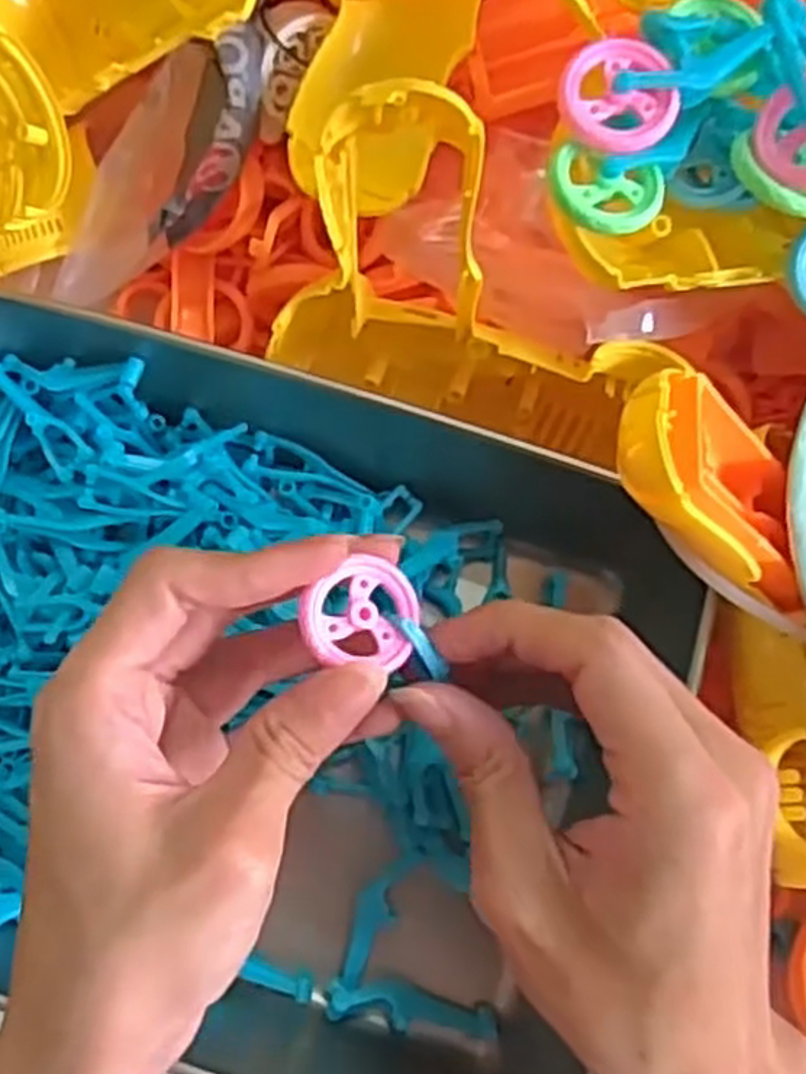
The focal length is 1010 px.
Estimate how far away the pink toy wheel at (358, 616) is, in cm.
24.5
